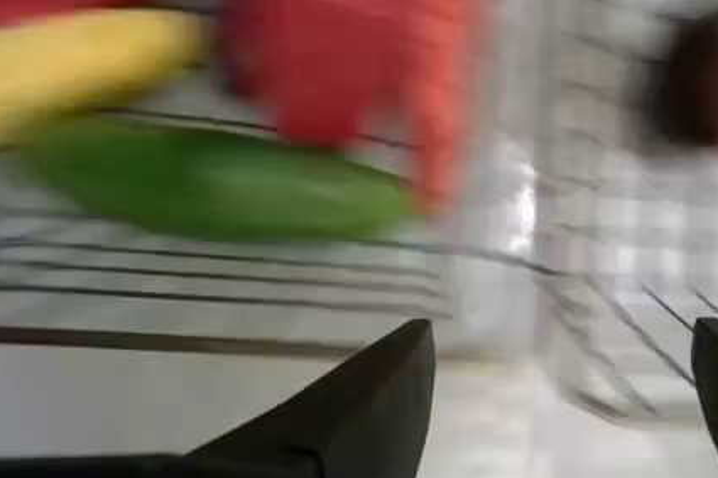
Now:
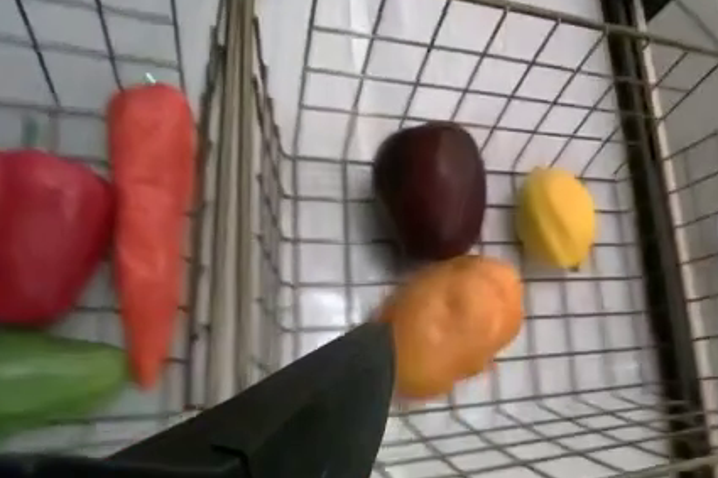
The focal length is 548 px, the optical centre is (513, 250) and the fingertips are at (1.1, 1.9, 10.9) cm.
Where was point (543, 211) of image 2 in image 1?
out of view
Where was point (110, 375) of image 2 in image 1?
[391, 207]
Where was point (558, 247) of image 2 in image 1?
out of view
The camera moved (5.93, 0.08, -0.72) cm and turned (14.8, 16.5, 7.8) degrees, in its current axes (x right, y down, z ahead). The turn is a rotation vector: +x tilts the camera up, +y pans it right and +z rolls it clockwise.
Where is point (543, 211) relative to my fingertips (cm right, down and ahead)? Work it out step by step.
In image 1: out of view, so can't triangulate
Depth by eye ≈ 34.2 cm
Right of the camera = (x - centre x) × depth / focal length = (543 - 513) × 34.2 / 548 = 1.9 cm
Down from the camera = (y - centre y) × depth / focal length = (211 - 250) × 34.2 / 548 = -2.4 cm
From the fingertips = (right, down, depth) - fingertips = (1.9, -2.4, 34.2) - (1.1, 1.9, 10.9) = (0.8, -4.3, 23.3) cm
Between the fingers? no
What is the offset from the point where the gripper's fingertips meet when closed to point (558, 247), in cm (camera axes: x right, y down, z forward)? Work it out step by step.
In image 1: out of view, so can't triangulate
Depth by eye ≈ 34.0 cm
Right of the camera = (x - centre x) × depth / focal length = (558 - 513) × 34.0 / 548 = 2.8 cm
Down from the camera = (y - centre y) × depth / focal length = (247 - 250) × 34.0 / 548 = -0.2 cm
From the fingertips = (right, down, depth) - fingertips = (2.8, -0.2, 34.0) - (1.1, 1.9, 10.9) = (1.7, -2.1, 23.1) cm
Between the fingers? no
